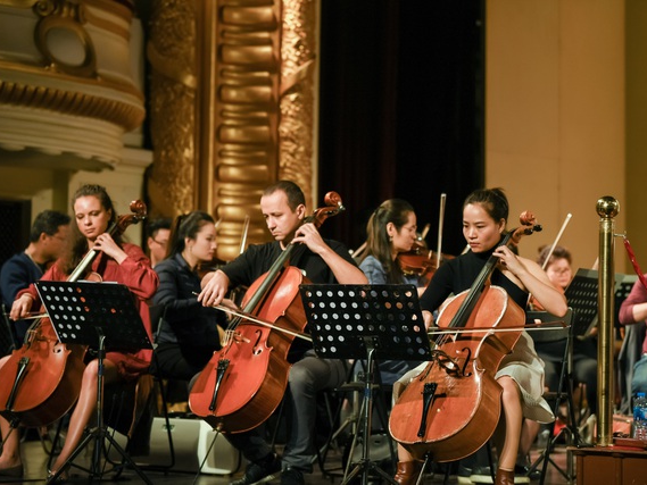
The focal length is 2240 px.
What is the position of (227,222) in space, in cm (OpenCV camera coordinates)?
(-72, -15, 1685)

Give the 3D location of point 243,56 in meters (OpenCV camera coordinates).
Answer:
(-0.60, -1.42, 17.01)

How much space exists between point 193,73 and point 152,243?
9.67 feet

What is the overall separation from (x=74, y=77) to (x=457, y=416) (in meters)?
5.85

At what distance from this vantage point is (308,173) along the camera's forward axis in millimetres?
17443

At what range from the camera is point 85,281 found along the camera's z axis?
380 inches

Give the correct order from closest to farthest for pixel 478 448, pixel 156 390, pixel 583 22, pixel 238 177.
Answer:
pixel 478 448 → pixel 156 390 → pixel 238 177 → pixel 583 22

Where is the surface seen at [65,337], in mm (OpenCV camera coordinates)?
(-1110, 411, 9625)

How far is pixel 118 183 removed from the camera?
54.0 ft

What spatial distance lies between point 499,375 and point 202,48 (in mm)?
8423

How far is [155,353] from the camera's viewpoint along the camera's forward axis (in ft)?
38.5

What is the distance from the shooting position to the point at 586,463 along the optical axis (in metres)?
8.29

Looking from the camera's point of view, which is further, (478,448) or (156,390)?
(156,390)

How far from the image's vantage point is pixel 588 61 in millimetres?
21615

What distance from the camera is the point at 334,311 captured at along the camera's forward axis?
827cm

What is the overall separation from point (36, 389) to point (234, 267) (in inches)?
40.4

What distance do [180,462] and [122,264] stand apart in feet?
5.99

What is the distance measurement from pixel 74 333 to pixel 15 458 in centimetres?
134

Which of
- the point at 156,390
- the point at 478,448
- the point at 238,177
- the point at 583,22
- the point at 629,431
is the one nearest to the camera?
the point at 478,448

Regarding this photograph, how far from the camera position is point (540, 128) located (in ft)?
68.3

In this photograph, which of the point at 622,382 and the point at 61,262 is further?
the point at 622,382

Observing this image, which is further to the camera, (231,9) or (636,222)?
(636,222)

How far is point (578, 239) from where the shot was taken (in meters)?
21.3
